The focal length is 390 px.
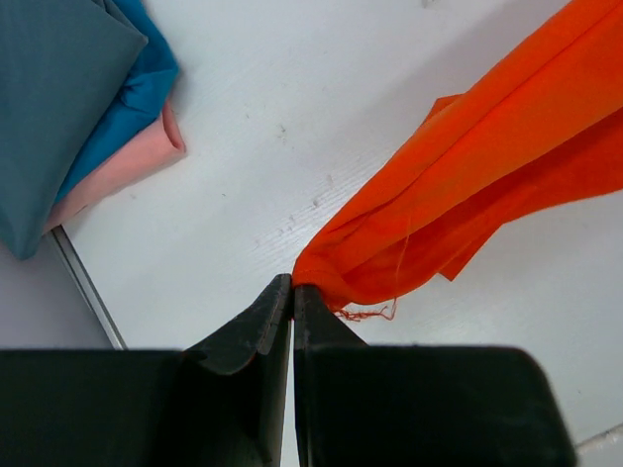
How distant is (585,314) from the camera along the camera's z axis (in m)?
0.357

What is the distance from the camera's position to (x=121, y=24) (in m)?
0.344

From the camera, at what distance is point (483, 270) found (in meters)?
0.374

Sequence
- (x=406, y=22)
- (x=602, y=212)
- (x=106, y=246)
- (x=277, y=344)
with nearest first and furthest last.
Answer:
1. (x=277, y=344)
2. (x=602, y=212)
3. (x=406, y=22)
4. (x=106, y=246)

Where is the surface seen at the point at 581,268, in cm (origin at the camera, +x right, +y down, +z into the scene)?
(25.2, 3.3, 35.8)

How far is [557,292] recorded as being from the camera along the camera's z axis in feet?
1.186

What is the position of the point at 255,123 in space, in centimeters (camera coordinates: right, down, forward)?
(-6.1, -11.9, 41.8)

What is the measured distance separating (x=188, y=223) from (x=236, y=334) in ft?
1.205

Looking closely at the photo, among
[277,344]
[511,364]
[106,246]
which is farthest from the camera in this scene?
[106,246]

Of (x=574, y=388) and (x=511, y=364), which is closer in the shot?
(x=511, y=364)

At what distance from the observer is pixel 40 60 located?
1.210 ft

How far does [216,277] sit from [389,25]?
0.319m

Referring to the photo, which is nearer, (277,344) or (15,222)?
(277,344)

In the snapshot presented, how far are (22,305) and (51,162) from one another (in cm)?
17.3

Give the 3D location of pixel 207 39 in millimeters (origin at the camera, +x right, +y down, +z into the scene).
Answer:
(-115, -215, 428)

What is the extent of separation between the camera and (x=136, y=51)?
357mm

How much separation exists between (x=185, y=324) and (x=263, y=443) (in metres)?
0.393

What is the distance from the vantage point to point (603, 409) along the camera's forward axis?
35.3 centimetres

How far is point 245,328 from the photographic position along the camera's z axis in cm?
9.1

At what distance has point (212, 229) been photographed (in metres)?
0.427

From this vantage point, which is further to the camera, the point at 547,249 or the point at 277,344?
the point at 547,249

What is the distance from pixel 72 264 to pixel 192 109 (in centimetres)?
24.1
